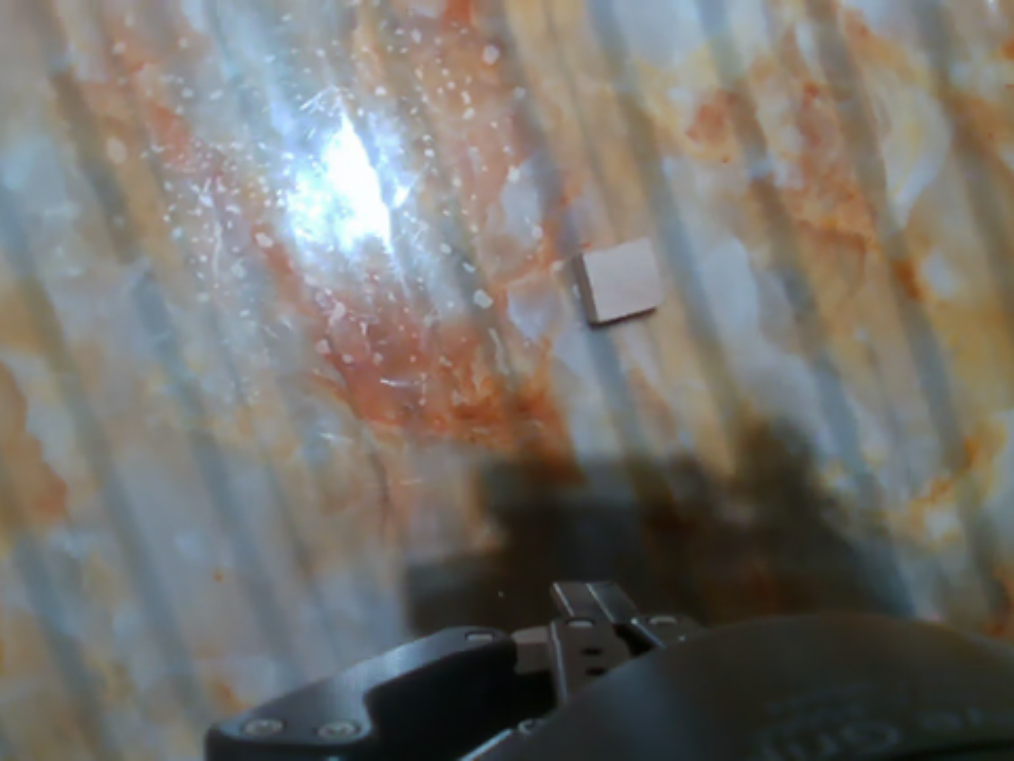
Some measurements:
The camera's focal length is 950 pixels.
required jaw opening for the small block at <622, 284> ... 3 cm
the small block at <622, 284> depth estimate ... 40 cm
